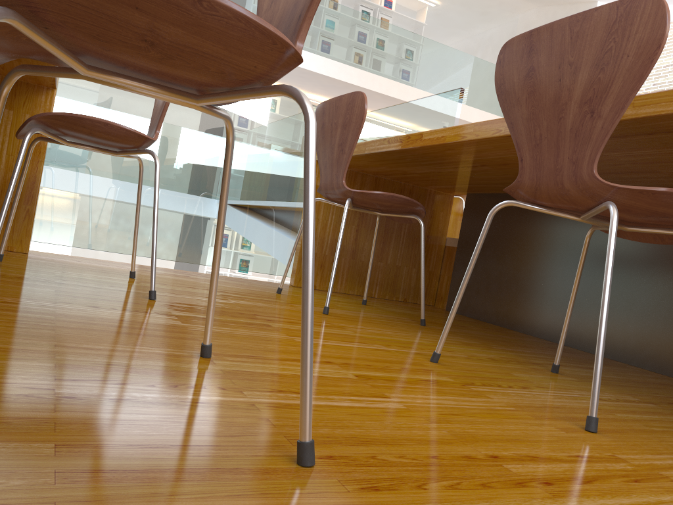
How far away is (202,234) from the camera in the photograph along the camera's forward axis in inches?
93.4

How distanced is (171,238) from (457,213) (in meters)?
3.14

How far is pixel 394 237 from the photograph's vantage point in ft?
8.99

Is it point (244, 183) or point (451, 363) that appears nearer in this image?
point (451, 363)

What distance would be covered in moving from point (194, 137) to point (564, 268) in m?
1.51

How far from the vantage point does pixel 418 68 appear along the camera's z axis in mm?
8218

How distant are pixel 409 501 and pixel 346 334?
0.92 m

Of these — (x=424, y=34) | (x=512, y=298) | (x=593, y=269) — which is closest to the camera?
(x=593, y=269)

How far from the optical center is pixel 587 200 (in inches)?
40.9

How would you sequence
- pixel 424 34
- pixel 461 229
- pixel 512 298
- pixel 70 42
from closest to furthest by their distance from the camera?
pixel 70 42, pixel 512 298, pixel 461 229, pixel 424 34

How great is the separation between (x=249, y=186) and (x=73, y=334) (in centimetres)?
159

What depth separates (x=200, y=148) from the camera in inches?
91.8

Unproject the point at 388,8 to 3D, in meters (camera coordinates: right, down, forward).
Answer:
(0.81, -3.80, 9.09)

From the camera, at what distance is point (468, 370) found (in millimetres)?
1230

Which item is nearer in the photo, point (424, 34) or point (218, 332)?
point (218, 332)

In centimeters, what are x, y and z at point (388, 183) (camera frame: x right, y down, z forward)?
(24, -32, 270)

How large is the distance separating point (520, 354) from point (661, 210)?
73 cm

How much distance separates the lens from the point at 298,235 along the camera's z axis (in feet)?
6.87

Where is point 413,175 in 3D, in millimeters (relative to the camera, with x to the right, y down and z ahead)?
(327, -324, 2465)

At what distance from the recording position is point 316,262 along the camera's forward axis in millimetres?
2576

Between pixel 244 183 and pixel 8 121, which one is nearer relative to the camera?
pixel 8 121

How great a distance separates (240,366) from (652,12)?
0.85 metres

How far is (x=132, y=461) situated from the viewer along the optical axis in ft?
1.62
